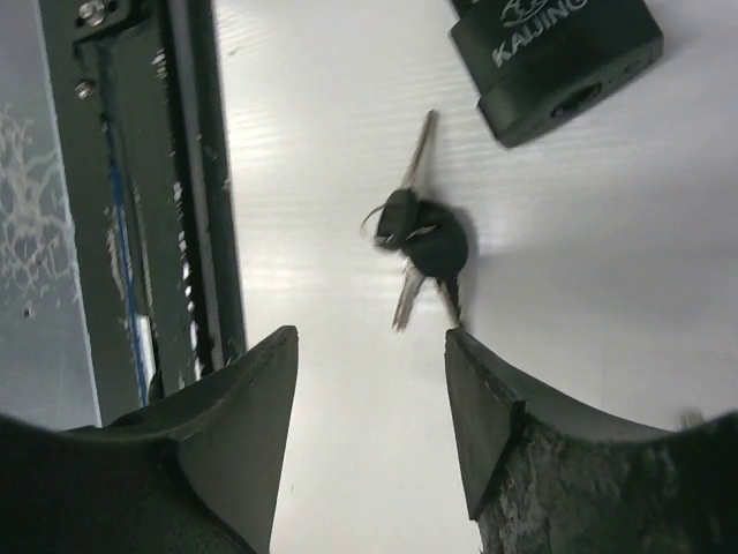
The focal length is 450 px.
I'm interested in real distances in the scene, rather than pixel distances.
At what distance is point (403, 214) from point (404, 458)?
0.406ft

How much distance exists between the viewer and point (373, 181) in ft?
0.701

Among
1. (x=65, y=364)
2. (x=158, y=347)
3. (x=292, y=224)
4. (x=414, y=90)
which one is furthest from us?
(x=65, y=364)

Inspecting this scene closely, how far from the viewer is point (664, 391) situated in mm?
168

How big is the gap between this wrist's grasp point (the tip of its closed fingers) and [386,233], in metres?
0.059

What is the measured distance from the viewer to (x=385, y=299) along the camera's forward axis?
0.219 meters

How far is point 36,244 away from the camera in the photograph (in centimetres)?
36.5

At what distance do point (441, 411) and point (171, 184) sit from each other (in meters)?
0.210

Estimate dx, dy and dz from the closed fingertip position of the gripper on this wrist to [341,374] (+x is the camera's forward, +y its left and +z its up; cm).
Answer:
(9.0, 1.6, -3.0)

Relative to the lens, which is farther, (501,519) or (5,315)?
(5,315)

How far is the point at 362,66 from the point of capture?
207 mm

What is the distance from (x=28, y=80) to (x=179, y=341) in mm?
234

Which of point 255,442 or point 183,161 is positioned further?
point 183,161

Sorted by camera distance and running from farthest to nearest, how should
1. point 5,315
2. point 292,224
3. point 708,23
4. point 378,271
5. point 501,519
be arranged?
point 5,315 > point 292,224 > point 378,271 > point 708,23 > point 501,519

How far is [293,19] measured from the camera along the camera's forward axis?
221 millimetres

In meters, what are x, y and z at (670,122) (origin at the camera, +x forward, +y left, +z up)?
(0.155, -0.103, 0.055)

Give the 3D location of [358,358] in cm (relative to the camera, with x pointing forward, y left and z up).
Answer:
(23.3, 0.8, -3.9)

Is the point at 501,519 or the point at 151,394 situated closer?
the point at 501,519

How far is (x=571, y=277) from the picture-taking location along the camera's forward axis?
0.583 feet

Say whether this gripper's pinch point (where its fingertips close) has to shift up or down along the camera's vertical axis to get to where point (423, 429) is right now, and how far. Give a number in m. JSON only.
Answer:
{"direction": "down", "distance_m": 0.053}

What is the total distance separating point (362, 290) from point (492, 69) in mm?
114

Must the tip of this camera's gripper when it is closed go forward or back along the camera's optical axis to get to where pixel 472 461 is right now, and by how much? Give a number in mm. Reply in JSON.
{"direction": "back", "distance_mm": 39}

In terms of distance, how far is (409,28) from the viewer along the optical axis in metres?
0.194

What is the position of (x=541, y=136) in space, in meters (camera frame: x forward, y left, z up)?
(0.175, -0.066, 0.057)

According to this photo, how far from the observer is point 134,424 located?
71 mm

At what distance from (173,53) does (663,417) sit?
0.314 meters

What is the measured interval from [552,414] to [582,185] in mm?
121
